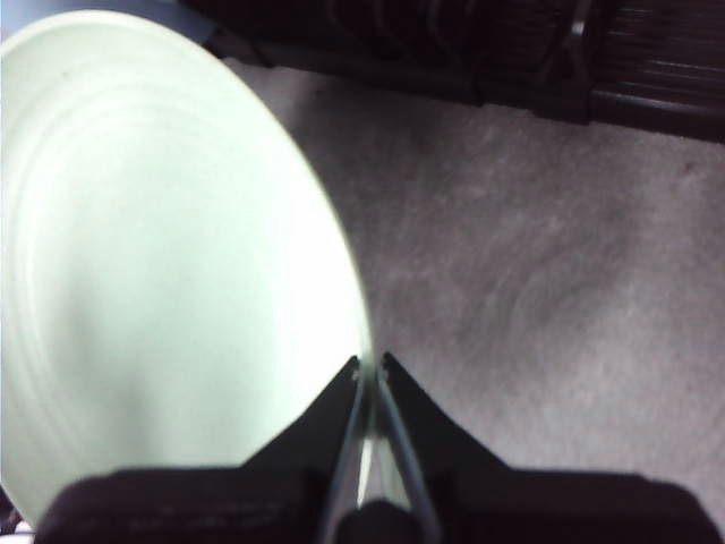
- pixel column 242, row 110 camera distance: 5.5 inches.
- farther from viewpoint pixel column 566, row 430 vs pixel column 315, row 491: Pixel column 566, row 430.
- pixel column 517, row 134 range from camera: 9.6 inches.
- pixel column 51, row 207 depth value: 7.5 inches.
